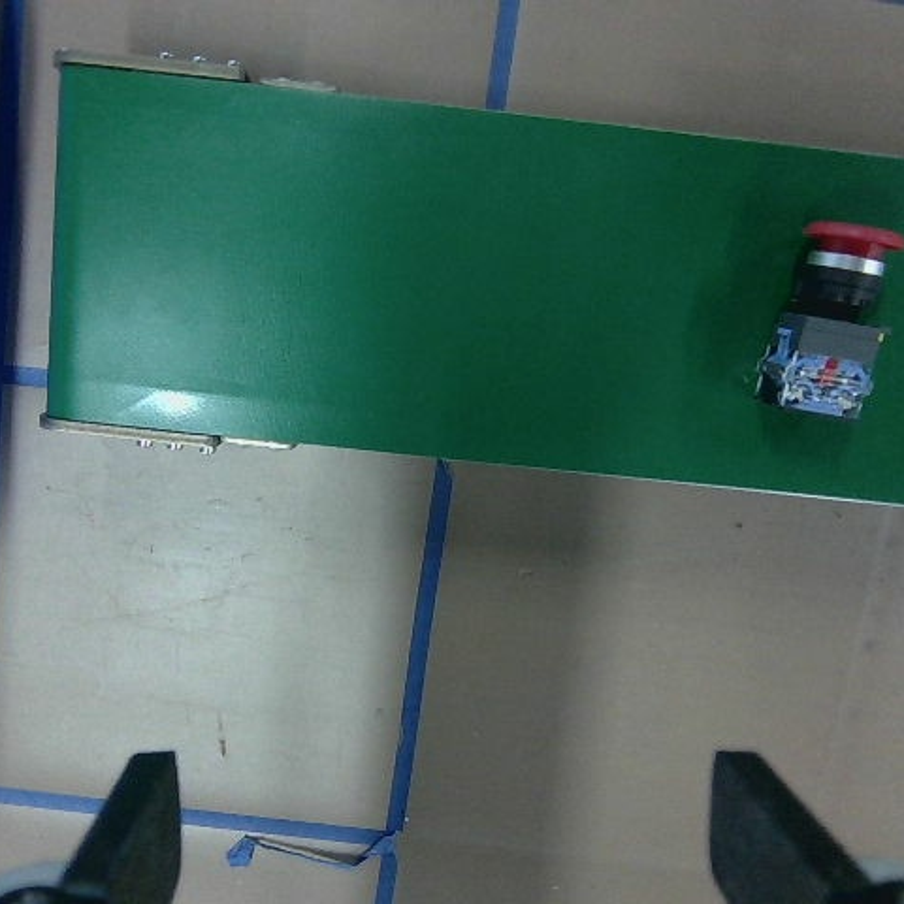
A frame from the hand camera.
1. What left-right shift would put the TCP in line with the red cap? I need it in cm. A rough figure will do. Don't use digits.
Right: eighteen centimetres.
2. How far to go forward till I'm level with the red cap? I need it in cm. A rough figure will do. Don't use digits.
Twenty-two centimetres.
